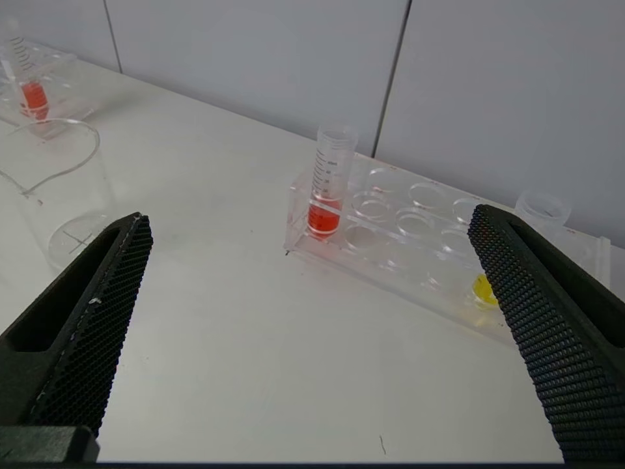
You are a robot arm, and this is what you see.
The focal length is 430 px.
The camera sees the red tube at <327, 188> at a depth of 33.7 centimetres.
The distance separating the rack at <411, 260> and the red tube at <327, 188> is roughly 11.2 centimetres.
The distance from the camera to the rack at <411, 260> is 39.3 centimetres.
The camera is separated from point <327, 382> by 31.0 centimetres.
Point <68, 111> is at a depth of 50.5 centimetres.
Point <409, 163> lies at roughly 50.0 centimetres from the camera.
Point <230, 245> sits 39.1 centimetres from the camera.
